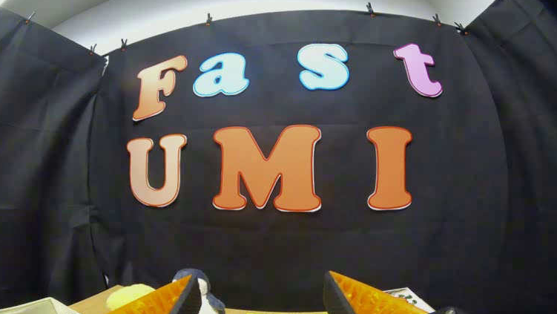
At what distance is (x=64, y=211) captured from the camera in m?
0.767

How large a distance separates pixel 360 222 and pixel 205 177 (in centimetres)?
55.5

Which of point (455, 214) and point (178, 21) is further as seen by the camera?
point (178, 21)

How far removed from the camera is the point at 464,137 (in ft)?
2.281

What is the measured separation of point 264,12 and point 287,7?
0.382 ft

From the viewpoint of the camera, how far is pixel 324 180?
0.753m

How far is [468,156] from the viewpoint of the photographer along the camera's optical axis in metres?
0.682

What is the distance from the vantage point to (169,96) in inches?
36.69

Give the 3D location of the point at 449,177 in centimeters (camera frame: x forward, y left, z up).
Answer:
(68.4, -59.1, -6.1)

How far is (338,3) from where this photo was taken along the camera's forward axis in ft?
3.074

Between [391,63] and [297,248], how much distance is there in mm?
830

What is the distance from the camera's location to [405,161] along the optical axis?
721 mm

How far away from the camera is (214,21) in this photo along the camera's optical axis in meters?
0.978

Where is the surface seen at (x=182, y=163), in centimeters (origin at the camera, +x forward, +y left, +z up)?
(85.7, 35.4, -2.4)

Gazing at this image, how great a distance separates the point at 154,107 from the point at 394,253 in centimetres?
113.0

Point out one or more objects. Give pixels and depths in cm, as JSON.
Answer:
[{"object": "small plush toy", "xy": [209, 306], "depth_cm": 50.5}]

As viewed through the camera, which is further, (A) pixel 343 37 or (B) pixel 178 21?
(B) pixel 178 21

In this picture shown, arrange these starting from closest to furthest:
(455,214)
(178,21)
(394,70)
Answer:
(455,214), (394,70), (178,21)
